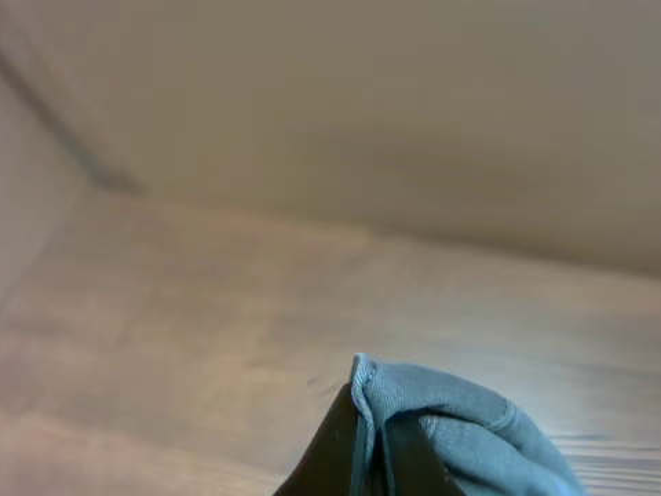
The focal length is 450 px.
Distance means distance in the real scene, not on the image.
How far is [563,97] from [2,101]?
0.693 metres

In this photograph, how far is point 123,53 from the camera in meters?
0.536

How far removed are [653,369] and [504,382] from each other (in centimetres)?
20.5

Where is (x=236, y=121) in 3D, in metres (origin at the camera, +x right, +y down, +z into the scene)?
(-0.118, -0.160, 0.583)

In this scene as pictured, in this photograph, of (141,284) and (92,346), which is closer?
(92,346)

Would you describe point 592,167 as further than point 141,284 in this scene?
No

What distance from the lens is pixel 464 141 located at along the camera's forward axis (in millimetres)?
510

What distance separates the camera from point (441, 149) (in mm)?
530

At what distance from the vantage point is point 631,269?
624 millimetres

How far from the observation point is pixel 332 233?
2.364 ft

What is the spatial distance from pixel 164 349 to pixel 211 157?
0.899 feet

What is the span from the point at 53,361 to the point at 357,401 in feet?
2.215

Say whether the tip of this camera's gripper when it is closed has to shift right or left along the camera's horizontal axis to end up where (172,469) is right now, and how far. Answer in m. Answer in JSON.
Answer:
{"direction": "left", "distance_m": 0.192}

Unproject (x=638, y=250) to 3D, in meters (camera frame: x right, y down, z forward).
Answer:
(0.433, 0.003, 0.587)

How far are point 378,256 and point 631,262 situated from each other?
1.229 ft

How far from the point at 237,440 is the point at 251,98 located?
411 mm

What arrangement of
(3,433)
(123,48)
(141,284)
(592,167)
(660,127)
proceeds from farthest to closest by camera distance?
1. (141,284)
2. (3,433)
3. (123,48)
4. (592,167)
5. (660,127)

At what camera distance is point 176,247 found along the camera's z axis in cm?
72.6

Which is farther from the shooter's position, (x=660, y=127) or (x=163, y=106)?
(x=163, y=106)

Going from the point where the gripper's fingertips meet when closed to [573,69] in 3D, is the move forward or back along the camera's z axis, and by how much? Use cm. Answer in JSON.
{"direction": "forward", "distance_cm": 30.8}

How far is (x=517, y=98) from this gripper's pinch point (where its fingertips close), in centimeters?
43.9

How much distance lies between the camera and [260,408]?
0.572m

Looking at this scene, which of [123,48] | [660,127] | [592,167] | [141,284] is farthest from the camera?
[141,284]

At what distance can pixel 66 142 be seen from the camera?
733 mm

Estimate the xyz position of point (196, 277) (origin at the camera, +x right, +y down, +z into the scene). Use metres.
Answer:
(-0.199, 0.045, 0.691)

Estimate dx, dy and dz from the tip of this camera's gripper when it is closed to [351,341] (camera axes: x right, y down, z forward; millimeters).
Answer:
(22, 93, 519)

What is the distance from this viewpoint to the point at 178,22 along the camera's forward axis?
47.8 centimetres
